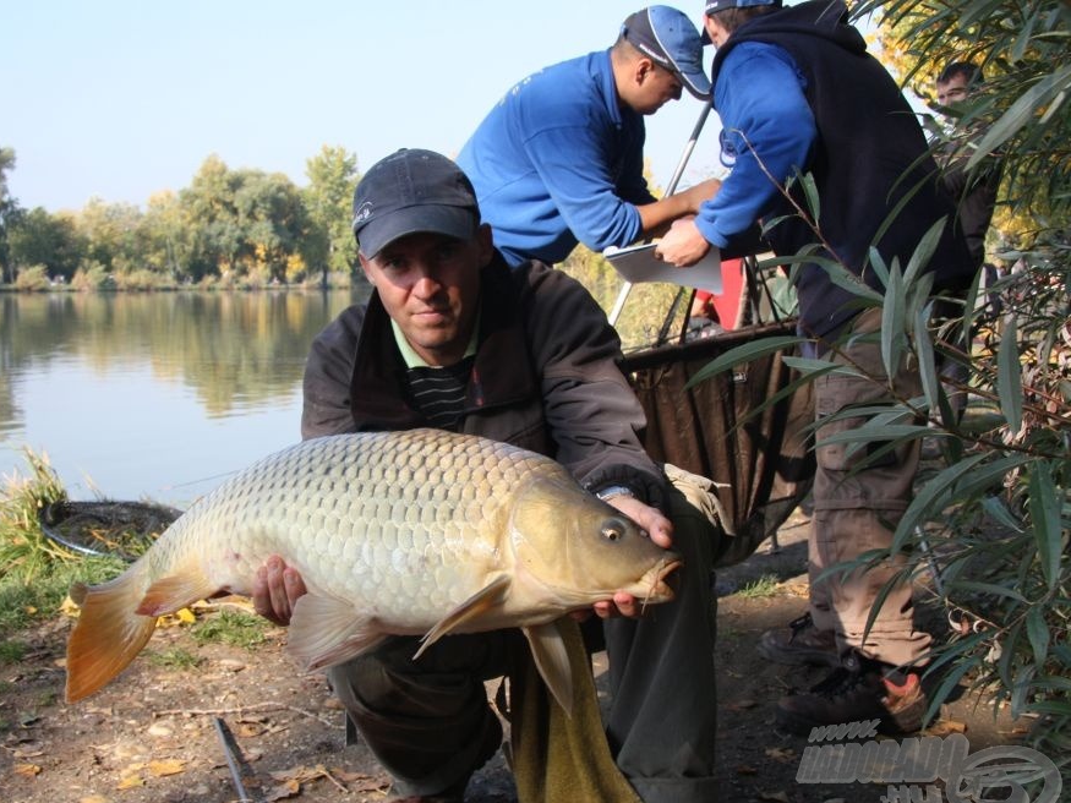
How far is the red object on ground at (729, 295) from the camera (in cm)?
520.3
